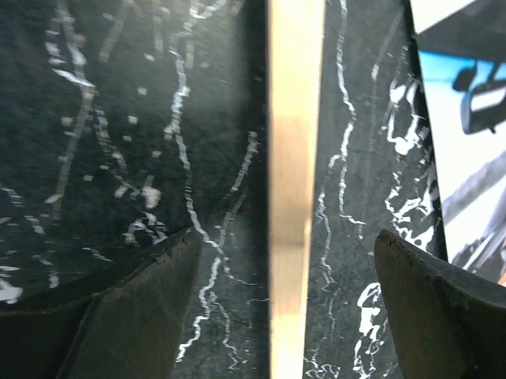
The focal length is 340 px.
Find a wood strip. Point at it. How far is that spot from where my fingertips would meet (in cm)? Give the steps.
Where the fingertips would meet: pixel (285, 233), depth ≈ 14.9 cm
Wood strip: pixel (296, 16), depth ≈ 12.1 cm
Ahead = object depth - fingertip depth = 12.1 - 14.9 = -2.8 cm
Right of the fingertips ≈ 0.4 cm
Down from the fingertips ≈ -8.1 cm
Distance = √(ahead² + right² + down²) = √((-2.8)² + 0.4² + (-8.1)²) = 8.6 cm
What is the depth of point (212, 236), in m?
0.155
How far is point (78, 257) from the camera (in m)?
0.130
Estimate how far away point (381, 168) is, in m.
0.187
